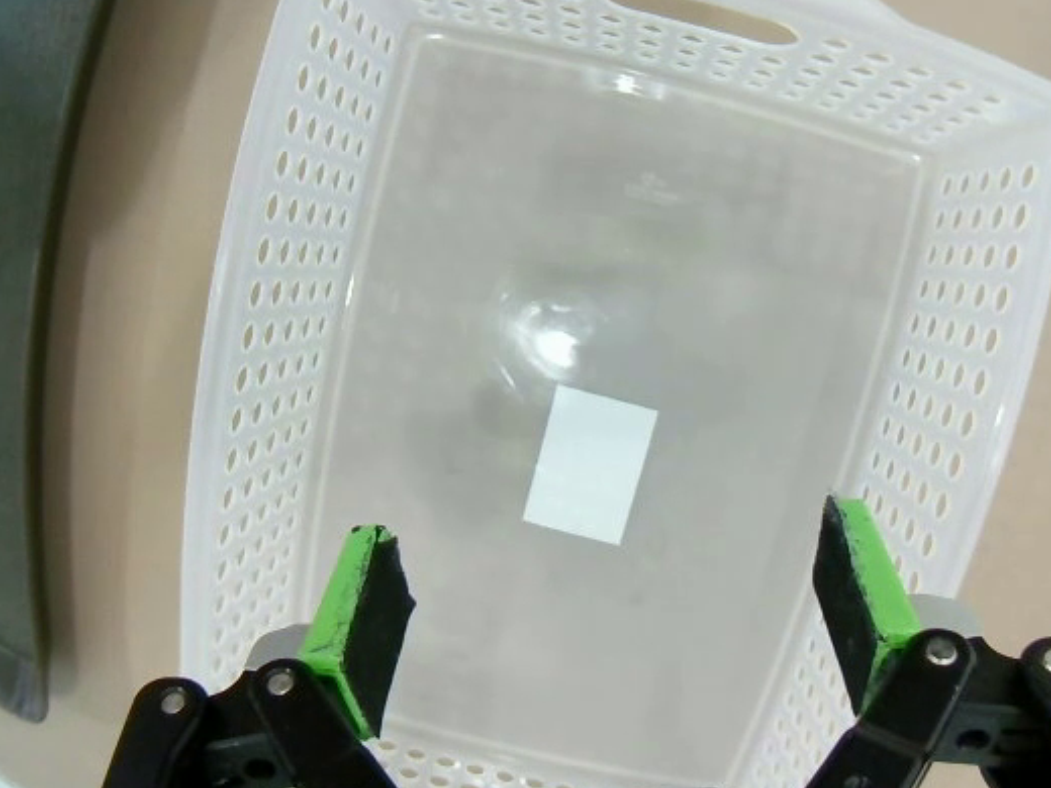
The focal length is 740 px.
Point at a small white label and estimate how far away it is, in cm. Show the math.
Location: (593, 451)
Edge pixels: (572, 531), (608, 397)
Span in the image = √((608 - 572)² + (531 - 397)²) = 139 px
True span ≈ 5.1 cm
Distance from the camera = focal length × true span / span in the image = 740 × 5.1 / 139 = 27.2 cm
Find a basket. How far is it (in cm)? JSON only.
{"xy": [629, 245], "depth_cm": 24.4}
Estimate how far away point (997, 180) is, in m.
0.195
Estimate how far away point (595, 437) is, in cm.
25.3
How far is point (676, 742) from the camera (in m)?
0.271
